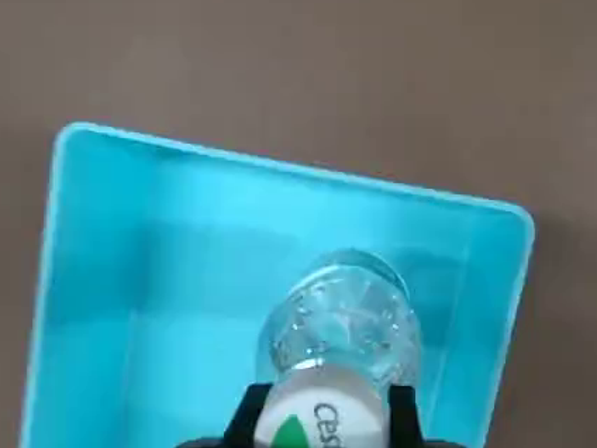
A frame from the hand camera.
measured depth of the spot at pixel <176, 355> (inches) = 16
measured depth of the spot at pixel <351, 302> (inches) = 7
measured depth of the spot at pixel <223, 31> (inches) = 15
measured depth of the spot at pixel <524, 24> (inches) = 14
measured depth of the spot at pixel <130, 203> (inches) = 14
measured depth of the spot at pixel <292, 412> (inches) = 5
